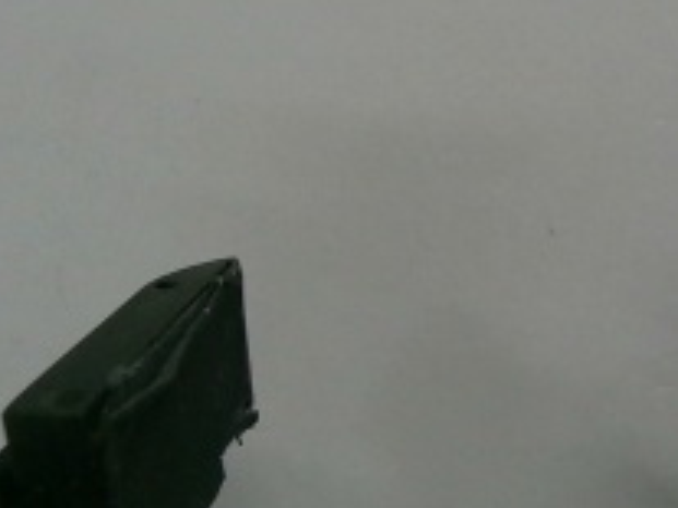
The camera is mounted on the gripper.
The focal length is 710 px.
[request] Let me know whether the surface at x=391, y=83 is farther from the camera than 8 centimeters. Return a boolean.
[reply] true
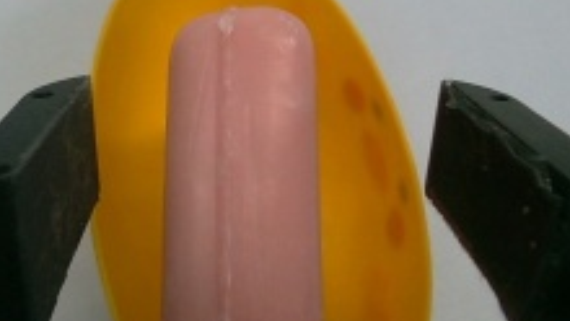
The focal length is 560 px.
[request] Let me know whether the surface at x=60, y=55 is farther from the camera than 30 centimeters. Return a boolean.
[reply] false
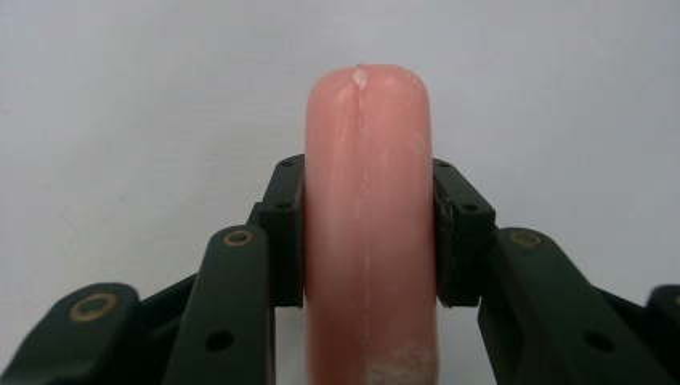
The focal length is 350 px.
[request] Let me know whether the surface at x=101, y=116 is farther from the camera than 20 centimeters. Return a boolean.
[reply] false
